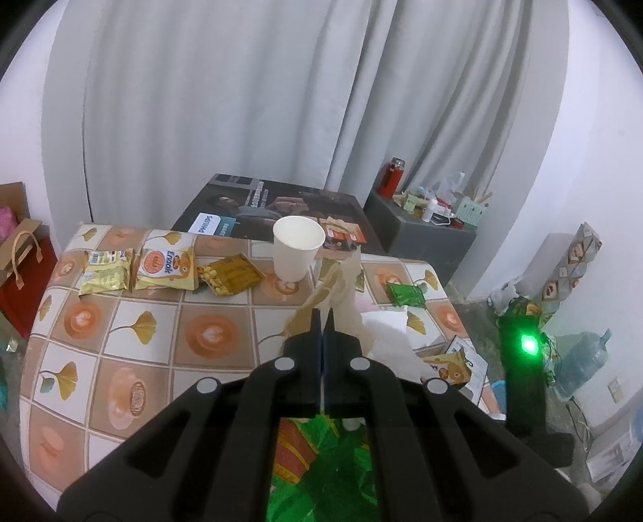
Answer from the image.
How far do you reckon the point at [363, 170] is from the point at [274, 357] in mm? Leave out the unit.
=> 924
The point at [273, 286] is how far from the point at [353, 347] in mm? Leave out the unit.
=> 295
Kindly provide the distance between the point at [281, 124] and the point at [450, 329]. Use mm. Leave out the unit.
=> 929
Guess how far the point at [352, 129] is from the lens. Use mm. Leave out the unit.
=> 890
What's the depth of the point at [363, 170] in this frame in mm? Leave out the unit.
=> 1019
